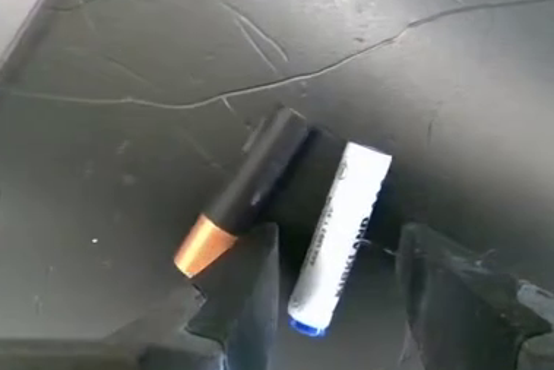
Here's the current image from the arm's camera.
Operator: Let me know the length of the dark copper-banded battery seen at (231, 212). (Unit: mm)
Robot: It's 43 mm long.
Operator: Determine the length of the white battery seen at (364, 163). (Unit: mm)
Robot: My estimate is 43 mm.
